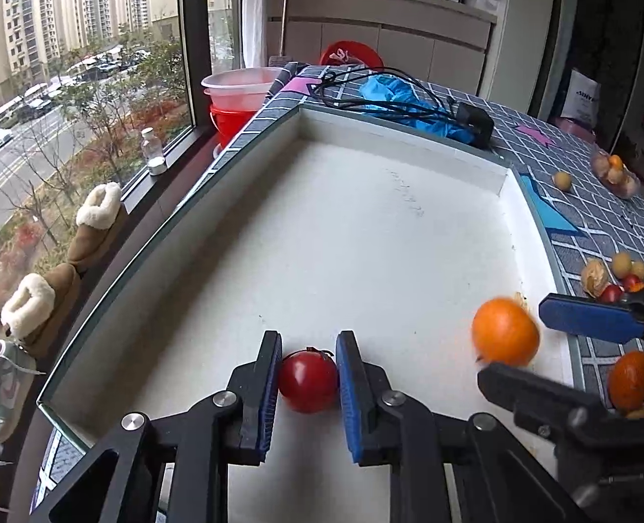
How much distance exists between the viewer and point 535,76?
1.056 meters

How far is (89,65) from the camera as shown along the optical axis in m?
0.596

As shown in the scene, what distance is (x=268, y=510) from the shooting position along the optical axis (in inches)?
3.27

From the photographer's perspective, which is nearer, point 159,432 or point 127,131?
point 159,432

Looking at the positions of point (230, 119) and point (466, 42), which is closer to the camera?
point (230, 119)

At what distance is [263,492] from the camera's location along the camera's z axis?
8.8 cm

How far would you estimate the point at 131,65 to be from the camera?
2.457 ft

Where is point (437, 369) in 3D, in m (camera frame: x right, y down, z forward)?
(0.055, 0.050, 0.130)

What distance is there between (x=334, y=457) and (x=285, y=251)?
0.111m

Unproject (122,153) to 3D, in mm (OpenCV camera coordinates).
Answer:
(-681, -376, 835)

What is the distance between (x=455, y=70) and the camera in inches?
49.21

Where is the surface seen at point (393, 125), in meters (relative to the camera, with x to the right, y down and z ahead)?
(0.064, -0.120, 0.247)

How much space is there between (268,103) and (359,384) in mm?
354

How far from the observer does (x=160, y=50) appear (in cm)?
83.0

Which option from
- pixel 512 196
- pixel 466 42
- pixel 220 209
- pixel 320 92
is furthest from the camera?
pixel 466 42

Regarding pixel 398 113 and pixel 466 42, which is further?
pixel 466 42

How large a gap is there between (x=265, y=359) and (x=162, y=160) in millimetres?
1014

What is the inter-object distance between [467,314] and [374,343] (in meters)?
0.058

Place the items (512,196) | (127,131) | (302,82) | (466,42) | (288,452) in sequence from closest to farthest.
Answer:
(288,452) → (512,196) → (302,82) → (127,131) → (466,42)

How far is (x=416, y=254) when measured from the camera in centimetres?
18.0

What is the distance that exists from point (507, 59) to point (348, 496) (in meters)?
1.716

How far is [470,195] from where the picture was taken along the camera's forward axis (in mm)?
236

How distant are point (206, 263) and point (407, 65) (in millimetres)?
1586
